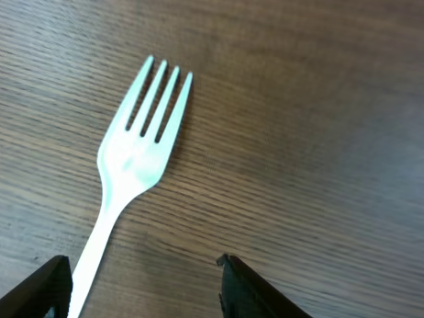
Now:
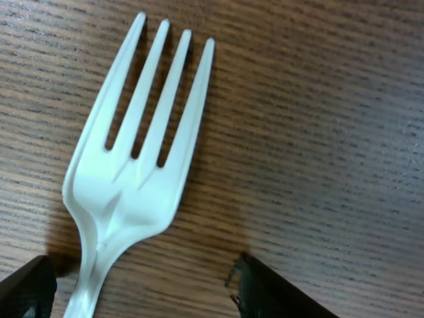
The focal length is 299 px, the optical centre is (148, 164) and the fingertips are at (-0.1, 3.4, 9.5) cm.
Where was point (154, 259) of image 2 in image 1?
[166, 217]
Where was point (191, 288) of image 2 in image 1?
[190, 241]
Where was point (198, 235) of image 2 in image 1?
[198, 201]
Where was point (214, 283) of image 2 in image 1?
[207, 239]
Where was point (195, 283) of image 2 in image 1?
[192, 238]
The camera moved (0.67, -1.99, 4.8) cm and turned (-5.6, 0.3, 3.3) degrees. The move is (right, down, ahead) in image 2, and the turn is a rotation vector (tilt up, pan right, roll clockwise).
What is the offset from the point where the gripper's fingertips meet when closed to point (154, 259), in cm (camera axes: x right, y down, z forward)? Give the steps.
In image 1: (166, 217)
Lens distortion: small
With the camera's turn undone = (166, 217) rotated by (5.6, -0.3, -3.3) degrees = (166, 186)
Disparity in y = 186 − 259 = -73 px
Pixels from centre = 186 − 164 = 22 px
Depth = (focal length × move down − pixels from centre × move ahead) / disparity = (299 × (-1.99) − 22 × 4.8) / (-73) = (-595.01 − 105.6) / (-73) = -700.61 / (-73) = 9.6 cm
Right of the camera = (x − centre x) × depth / focal length = (154 − 148) × 9.6 / 299 = 0.2 cm
Down from the camera = (y − centre y) × depth / focal length = (259 − 164) × 9.6 / 299 = 3.1 cm
From the fingertips = (right, down, depth) − fingertips = (0.2, 3.1, 9.6) − (-0.1, 3.4, 9.5) = (0.3, -0.3, 0.1) cm
Between the fingers? yes
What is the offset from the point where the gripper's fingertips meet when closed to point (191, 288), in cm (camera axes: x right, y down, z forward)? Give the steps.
In image 1: (190, 241)
Lens distortion: small
With the camera's turn undone = (190, 241) rotated by (5.6, -0.3, -3.3) degrees = (191, 208)
Disparity in y = 208 − 288 = -80 px
Pixels from centre = 208 − 164 = 44 px
Depth = (focal length × move down − pixels from centre × move ahead) / disparity = (299 × (-1.99) − 44 × 4.8) / (-80) = (-595.01 − 211.2) / (-80) = -806.21 / (-80) = 10.1 cm
Right of the camera = (x − centre x) × depth / focal length = (191 − 148) × 10.1 / 299 = 1.5 cm
Down from the camera = (y − centre y) × depth / focal length = (288 − 164) × 10.1 / 299 = 4.2 cm
From the fingertips = (right, down, depth) − fingertips = (1.5, 4.2, 10.1) − (-0.1, 3.4, 9.5) = (1.6, 0.8, 0.6) cm
Between the fingers? yes
